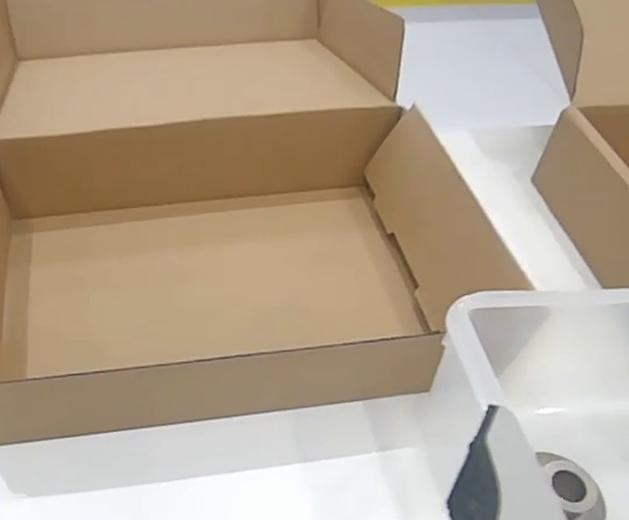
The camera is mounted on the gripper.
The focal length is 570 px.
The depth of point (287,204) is 48 centimeters.
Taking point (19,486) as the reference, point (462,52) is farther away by 168 centimeters.
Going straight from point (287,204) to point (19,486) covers 30 centimeters.
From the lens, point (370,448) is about 33 centimeters away.
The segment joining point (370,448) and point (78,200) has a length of 28 centimeters.
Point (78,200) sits 42 centimeters from the camera.
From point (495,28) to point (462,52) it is 22 centimeters.
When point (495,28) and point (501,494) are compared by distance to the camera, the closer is point (501,494).
